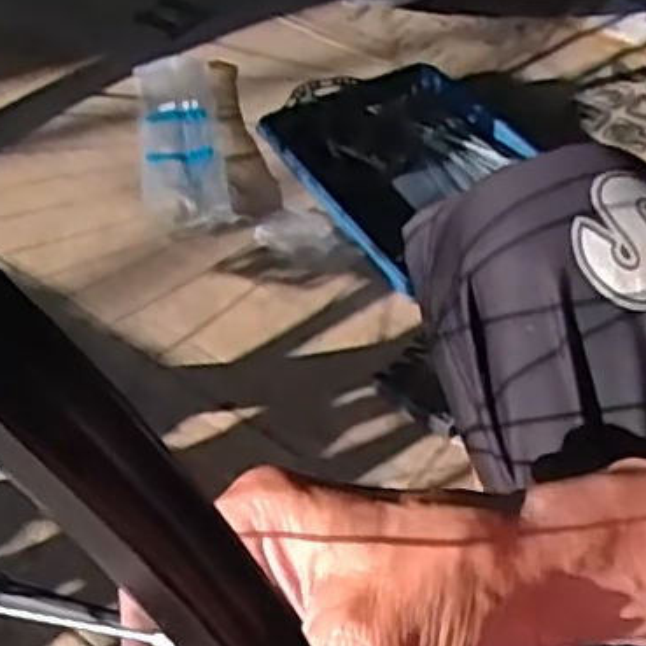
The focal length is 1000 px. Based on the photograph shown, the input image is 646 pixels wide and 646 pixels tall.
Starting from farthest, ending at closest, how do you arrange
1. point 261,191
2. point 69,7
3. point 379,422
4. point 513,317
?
1. point 69,7
2. point 261,191
3. point 379,422
4. point 513,317

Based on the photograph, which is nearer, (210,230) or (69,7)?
(210,230)

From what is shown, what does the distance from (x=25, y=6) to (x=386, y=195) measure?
535 millimetres

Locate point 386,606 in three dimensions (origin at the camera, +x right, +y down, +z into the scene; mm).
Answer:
(17, 75, 262)

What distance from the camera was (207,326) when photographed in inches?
37.51

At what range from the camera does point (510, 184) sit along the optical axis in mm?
392

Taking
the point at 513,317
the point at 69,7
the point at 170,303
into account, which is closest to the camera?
the point at 513,317

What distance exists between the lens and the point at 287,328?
0.964 m

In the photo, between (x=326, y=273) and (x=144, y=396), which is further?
(x=326, y=273)

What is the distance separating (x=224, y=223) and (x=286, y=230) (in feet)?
0.208

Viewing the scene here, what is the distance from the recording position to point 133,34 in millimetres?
1293

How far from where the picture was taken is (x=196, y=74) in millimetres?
1217

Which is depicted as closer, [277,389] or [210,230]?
[277,389]

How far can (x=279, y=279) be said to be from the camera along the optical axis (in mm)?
996

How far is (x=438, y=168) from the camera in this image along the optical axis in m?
1.110

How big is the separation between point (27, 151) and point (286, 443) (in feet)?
1.630

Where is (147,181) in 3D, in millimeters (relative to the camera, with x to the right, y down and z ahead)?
(-189, -152, 1080)

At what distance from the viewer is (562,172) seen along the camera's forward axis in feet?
1.271

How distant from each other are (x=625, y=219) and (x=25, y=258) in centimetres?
75.8

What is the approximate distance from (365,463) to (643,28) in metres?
0.768

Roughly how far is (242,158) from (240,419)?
0.375 metres

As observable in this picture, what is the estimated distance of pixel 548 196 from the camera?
38.2cm

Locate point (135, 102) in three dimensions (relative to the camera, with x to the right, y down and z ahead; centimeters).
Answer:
(-22.4, -26.2, 119.9)
